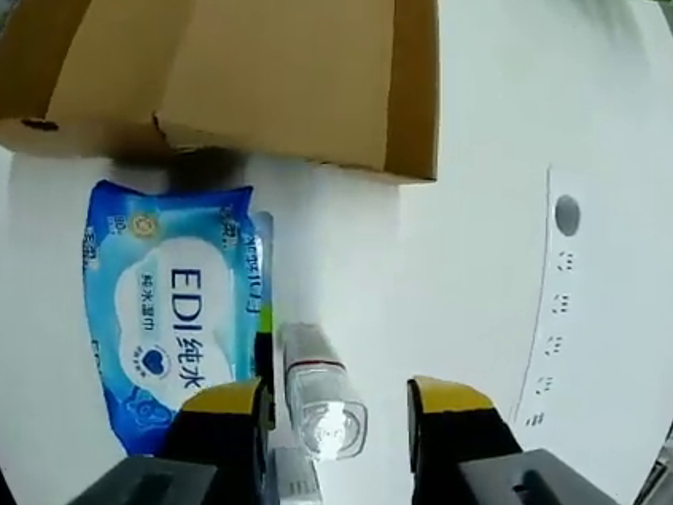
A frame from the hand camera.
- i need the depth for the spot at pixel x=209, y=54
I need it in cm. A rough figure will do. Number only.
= 14
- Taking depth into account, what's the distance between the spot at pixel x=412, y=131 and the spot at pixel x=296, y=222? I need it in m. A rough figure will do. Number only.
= 0.10
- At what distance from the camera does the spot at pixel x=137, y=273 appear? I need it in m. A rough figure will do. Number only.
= 0.17
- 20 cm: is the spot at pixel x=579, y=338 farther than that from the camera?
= yes
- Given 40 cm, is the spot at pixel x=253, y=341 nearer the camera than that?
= yes
